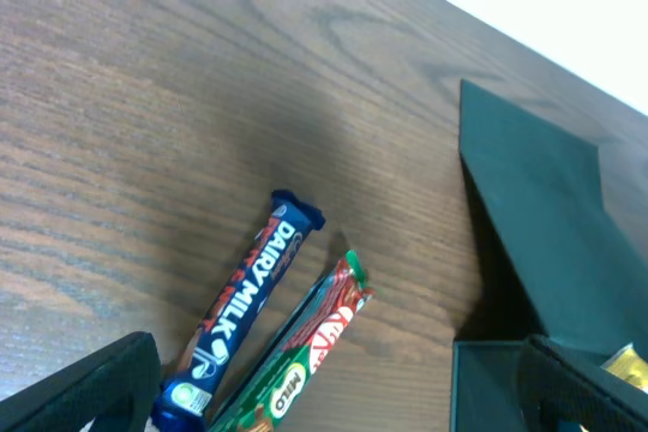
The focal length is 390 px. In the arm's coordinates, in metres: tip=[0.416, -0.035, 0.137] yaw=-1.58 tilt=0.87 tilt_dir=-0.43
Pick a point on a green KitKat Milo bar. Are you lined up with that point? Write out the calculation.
Green KitKat Milo bar: pixel (252, 413)
Going straight down, the gripper lands at: (226, 348)
Error right in the image: about 0.016 m
Error up in the image: about -0.031 m
Image right, in the arm's axes = (cos(yaw), sin(yaw)) = (cos(-1.58), sin(-1.58)) = (-0.009, -1.000)
Image up, in the arm's axes = (-sin(yaw), cos(yaw)) = (1.000, -0.009)
Move = error right * image right + error up * image up = 0.016 * (-0.009, -1.000) + (-0.031) * (1.000, -0.009) = (-0.031, -0.016) m
Goal = tip + move = (0.416, -0.035) + (-0.031, -0.016) = (0.385, -0.051) m
Length of the move = sqrt((-0.031)^2 + (-0.016)^2) = 0.035 m
Lined up (within 0.02 m)? 0.035 >= 0.02, so no
